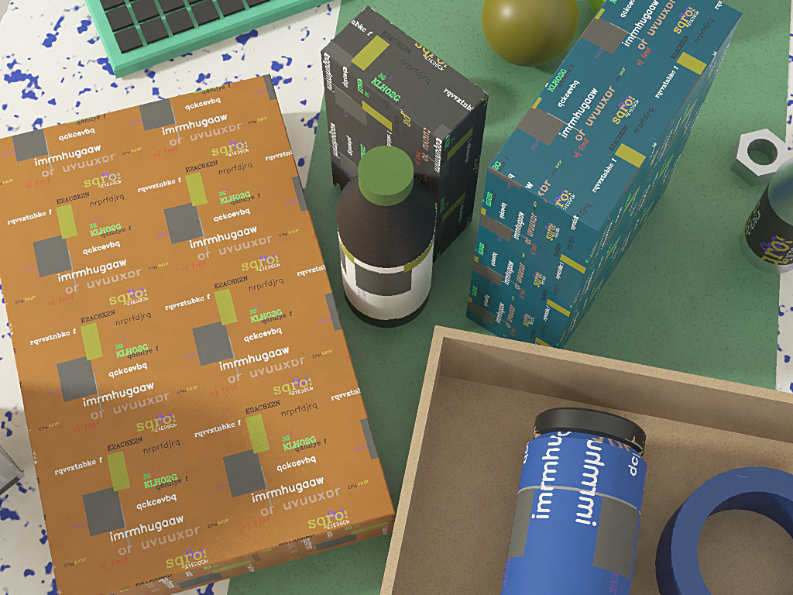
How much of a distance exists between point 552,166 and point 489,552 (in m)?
0.260

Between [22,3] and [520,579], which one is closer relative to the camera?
[520,579]

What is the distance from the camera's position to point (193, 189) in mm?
817

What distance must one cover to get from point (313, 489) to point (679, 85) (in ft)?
0.997

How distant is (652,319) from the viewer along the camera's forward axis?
0.842 meters

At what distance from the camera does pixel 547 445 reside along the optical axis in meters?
0.744

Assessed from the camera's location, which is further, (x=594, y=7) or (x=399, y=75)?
(x=594, y=7)

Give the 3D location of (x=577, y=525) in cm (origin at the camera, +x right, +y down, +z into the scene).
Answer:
(10.0, 12.6, 71.7)

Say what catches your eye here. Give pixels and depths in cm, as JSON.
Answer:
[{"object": "box", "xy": [591, 163], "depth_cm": 64.6}, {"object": "bottle", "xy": [386, 239], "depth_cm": 72.3}]

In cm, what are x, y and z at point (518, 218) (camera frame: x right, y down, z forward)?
(6.4, -4.1, 67.4)

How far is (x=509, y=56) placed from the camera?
0.879m

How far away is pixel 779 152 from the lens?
0.868m

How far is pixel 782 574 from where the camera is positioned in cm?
77.8

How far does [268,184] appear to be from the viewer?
2.686ft

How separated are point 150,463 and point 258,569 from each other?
94 mm

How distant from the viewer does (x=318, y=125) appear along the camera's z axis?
89.4cm

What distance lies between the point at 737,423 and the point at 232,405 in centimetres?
30.8

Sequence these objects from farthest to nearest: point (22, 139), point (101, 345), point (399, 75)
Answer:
point (22, 139) > point (101, 345) > point (399, 75)
